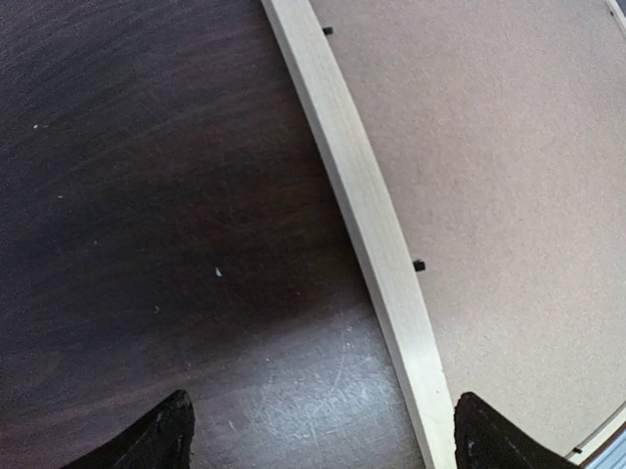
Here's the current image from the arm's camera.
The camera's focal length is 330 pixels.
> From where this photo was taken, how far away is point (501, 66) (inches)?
Roughly 6.8 inches from the viewpoint.
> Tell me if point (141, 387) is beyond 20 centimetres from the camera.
Nope.
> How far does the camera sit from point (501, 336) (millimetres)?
168 millimetres.
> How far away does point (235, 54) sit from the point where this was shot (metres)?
Point (235, 54) sits about 0.155 metres away.
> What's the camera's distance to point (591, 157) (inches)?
The camera is 7.2 inches from point (591, 157).
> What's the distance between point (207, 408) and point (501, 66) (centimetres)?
Roughly 27.2 centimetres in a straight line.
